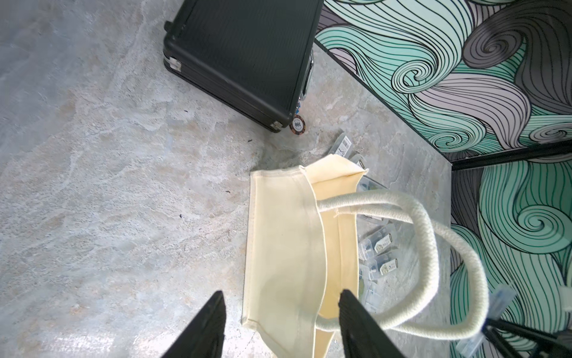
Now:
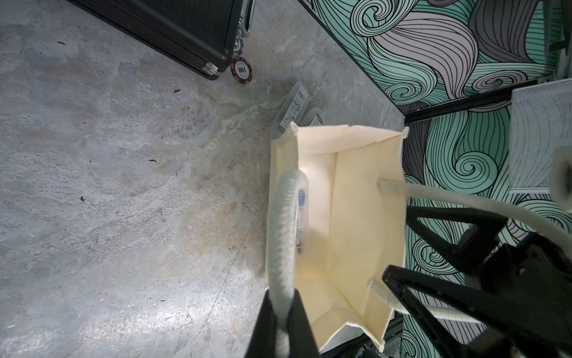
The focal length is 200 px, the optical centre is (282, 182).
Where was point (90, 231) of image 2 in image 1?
[181, 241]
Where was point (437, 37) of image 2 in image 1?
[482, 93]
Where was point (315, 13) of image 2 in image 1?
[359, 77]
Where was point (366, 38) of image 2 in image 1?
[407, 95]
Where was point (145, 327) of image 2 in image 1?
hidden
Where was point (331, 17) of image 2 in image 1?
[373, 79]
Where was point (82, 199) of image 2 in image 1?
[180, 216]
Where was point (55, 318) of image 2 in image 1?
[150, 305]
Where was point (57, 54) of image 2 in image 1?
[182, 118]
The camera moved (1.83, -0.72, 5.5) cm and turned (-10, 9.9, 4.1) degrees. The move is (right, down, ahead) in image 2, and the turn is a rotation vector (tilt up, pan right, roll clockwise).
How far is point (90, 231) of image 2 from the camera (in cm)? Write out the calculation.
Match in image 1: (181, 241)
Lens distortion: small
With the camera's turn undone = (181, 241) rotated by (10, -9.9, -4.1) degrees = (142, 217)
Shift in x = 142 - 90 = 52 px
Pixels from centre = 142 - 282 = -140 px
Depth = (focal length * move right - pixels from centre * move ahead) / shift = (200 * 1.83 - (-140) * 5.5) / 52 = (366 - (-770)) / 52 = 1136 / 52 = 21.8 cm
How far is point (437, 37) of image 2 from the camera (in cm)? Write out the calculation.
Match in image 1: (482, 93)
Lens distortion: small, but non-square pixels can throw off triangulation
Depth ~ 52.7 cm
